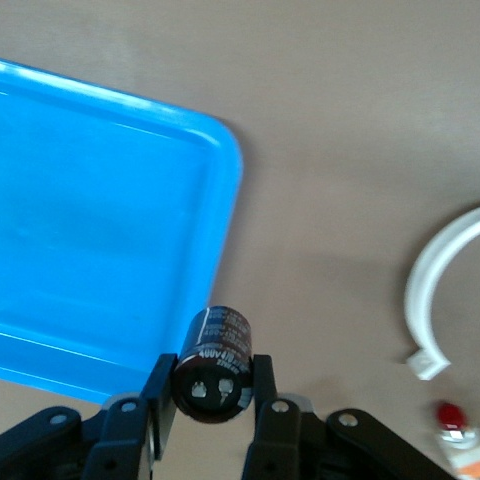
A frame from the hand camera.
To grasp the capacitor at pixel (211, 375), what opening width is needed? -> Somewhere near 26 mm.
